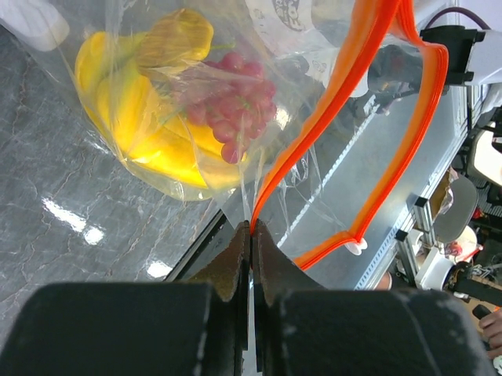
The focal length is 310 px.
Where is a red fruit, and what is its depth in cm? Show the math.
Position in the image: (232, 62)
Edge pixels: (223, 56), (242, 68)
Span in the image = sqrt((242 - 223)**2 + (68 - 56)**2) = 22 px
Physical span ~ 2.0 cm
Distance = focal length * physical span / span in the image = 310 * 2.0 / 22 = 28.2 cm
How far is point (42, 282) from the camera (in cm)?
27.8
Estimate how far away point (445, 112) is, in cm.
78.4
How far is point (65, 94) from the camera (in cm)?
24.7
